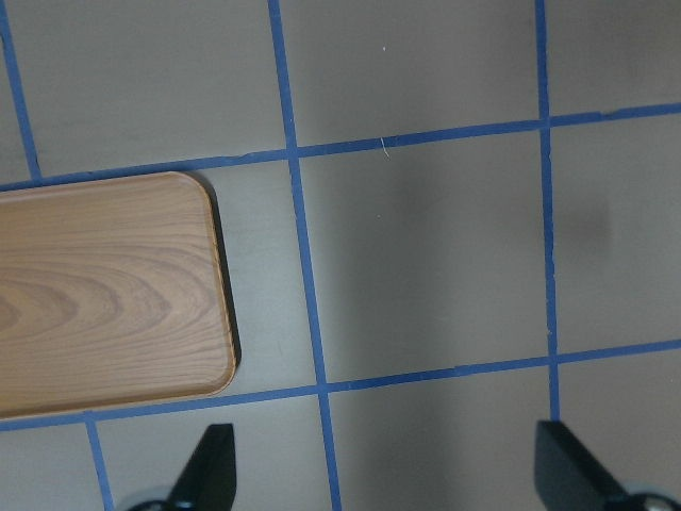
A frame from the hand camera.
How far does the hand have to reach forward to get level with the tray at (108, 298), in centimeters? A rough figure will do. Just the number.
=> 32
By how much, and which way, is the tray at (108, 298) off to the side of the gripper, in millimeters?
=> left: 244
